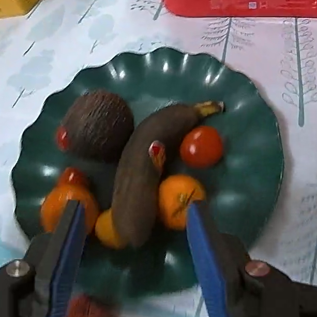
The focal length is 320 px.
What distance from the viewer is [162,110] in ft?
0.88

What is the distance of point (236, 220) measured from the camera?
23.0 centimetres

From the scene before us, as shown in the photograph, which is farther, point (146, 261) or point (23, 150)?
point (23, 150)

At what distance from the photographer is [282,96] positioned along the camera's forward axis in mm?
292

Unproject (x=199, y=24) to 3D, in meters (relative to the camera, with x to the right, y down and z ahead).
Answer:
(0.052, -0.163, 0.364)

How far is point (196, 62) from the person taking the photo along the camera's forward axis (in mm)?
302

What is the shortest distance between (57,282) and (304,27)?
37.5 centimetres

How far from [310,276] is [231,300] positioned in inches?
6.90

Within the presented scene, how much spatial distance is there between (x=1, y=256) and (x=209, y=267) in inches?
9.77

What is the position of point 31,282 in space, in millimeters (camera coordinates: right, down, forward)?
(-34, 35, 78)

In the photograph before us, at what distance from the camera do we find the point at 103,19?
0.41 metres

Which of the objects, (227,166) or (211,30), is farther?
(211,30)

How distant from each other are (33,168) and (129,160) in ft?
0.37

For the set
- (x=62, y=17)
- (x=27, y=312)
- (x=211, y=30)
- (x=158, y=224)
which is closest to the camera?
(x=27, y=312)

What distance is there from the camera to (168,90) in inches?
12.22

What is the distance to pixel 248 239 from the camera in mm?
211

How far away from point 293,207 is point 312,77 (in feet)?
0.47

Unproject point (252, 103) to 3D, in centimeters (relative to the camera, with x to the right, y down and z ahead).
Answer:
(8.4, -4.7, 26.8)

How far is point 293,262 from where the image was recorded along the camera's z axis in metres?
0.22

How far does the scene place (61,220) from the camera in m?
0.11

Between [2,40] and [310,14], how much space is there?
0.46m

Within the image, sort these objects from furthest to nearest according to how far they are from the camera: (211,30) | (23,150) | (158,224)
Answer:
(211,30) → (23,150) → (158,224)

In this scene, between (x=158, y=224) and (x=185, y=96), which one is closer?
(x=158, y=224)
